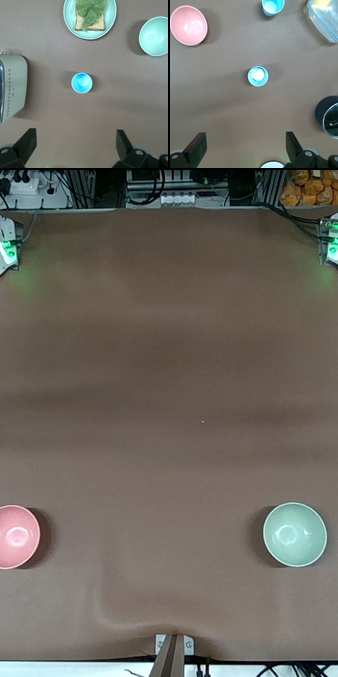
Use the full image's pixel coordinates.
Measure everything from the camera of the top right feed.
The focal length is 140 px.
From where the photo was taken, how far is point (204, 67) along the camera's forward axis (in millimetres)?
580

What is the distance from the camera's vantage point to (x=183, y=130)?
0.652 meters

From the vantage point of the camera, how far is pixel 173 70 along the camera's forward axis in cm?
58.2

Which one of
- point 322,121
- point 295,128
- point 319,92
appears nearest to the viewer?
point 322,121

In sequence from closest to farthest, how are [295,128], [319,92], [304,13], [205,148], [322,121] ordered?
[205,148]
[304,13]
[322,121]
[319,92]
[295,128]

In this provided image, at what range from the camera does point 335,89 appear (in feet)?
1.988

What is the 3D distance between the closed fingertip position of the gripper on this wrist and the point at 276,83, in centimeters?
45.3

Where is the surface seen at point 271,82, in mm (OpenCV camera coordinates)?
(76, -5, 598)

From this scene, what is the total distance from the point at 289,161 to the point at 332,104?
0.382 metres

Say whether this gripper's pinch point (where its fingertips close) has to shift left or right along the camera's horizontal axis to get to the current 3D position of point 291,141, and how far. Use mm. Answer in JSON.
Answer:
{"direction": "right", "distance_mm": 44}

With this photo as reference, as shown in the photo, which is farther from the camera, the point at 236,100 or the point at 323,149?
the point at 323,149

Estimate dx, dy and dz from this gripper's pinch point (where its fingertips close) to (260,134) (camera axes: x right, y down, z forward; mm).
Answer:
(42, 185, 495)

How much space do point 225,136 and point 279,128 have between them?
0.266 metres

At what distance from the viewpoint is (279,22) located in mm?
539

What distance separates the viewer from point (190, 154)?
115mm

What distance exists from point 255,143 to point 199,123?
0.290m

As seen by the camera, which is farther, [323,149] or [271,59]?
[323,149]

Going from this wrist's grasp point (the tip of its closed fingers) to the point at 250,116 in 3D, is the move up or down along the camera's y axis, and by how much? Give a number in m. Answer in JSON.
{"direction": "down", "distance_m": 0.091}

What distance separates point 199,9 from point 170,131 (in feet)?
1.868

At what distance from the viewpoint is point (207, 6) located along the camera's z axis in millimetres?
525

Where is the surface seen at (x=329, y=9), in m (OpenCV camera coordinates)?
(0.273, -0.270, 0.482)

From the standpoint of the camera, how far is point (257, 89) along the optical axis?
0.605 meters

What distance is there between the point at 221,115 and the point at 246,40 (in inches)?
14.02

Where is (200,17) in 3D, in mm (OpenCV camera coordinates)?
(-203, -253, 513)

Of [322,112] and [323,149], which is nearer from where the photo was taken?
[322,112]

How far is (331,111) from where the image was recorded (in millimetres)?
582

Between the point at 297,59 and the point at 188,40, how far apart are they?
0.453m
